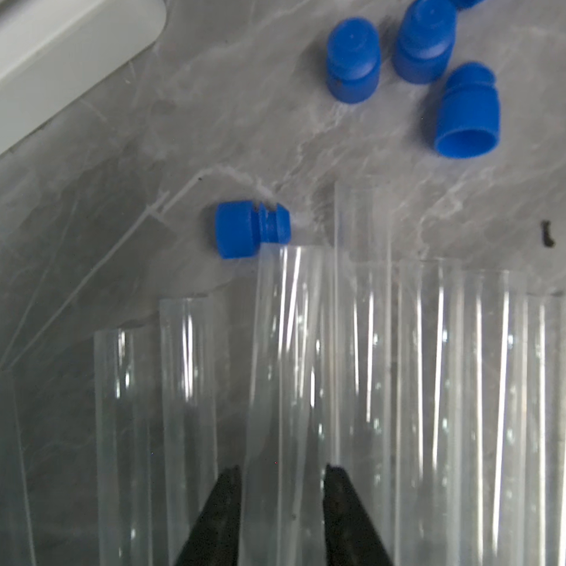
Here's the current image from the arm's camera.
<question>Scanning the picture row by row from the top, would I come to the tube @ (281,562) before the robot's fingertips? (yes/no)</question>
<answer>no</answer>
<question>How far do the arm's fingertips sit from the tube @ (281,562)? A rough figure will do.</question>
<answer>36 millimetres</answer>
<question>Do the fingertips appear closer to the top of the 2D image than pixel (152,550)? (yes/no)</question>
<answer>yes</answer>
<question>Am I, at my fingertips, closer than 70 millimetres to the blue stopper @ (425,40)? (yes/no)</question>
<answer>no</answer>
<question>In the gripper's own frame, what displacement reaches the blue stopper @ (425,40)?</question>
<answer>right: 34 millimetres; up: 91 millimetres; forward: 50 millimetres</answer>
